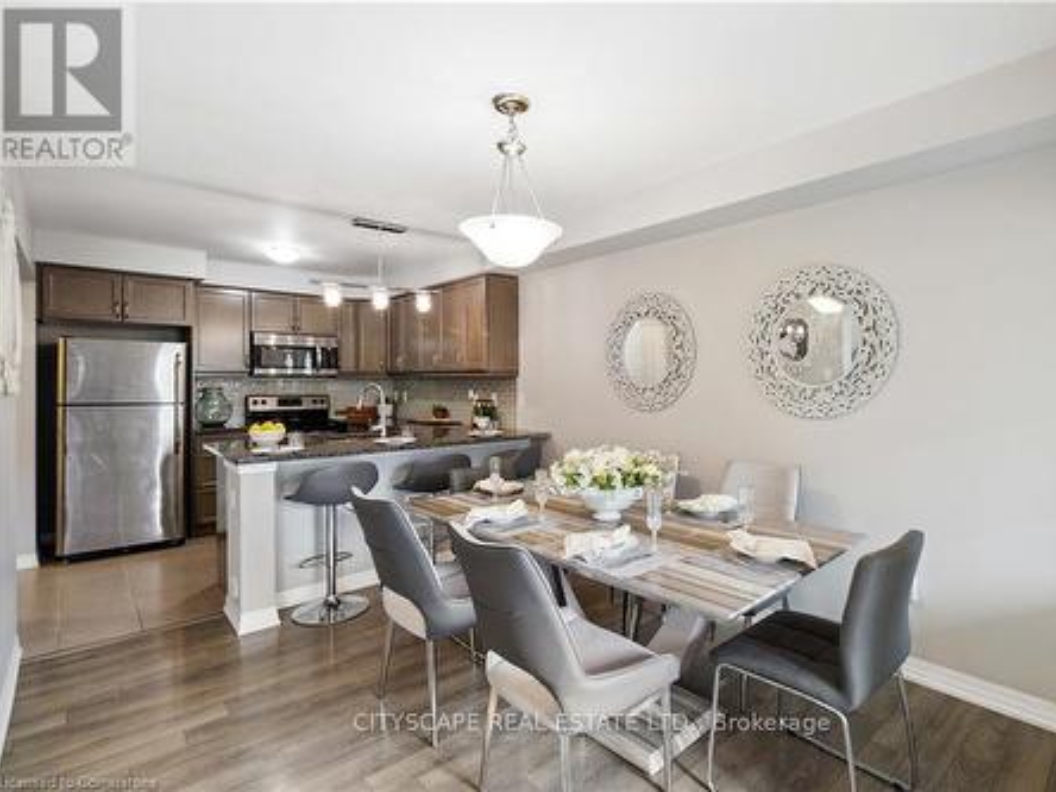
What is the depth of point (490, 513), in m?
2.371
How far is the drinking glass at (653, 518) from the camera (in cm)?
211.9
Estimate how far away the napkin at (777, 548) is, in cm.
192.5
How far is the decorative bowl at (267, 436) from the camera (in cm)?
345.0
